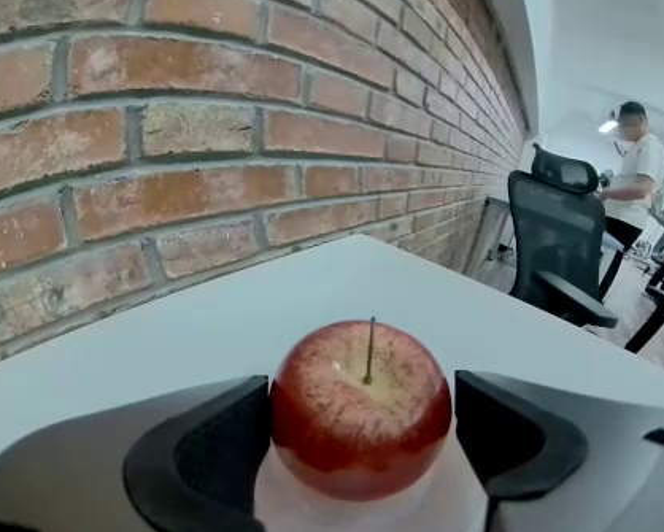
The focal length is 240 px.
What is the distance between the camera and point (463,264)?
1335 mm
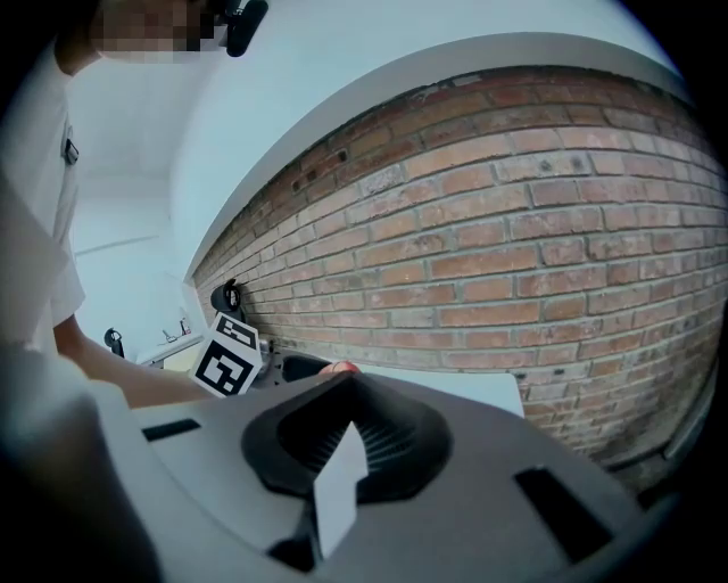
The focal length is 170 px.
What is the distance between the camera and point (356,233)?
442 mm
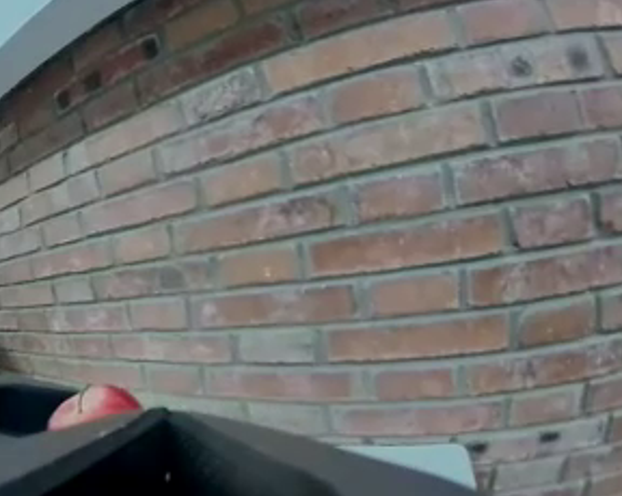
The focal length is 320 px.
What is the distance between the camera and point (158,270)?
455 mm
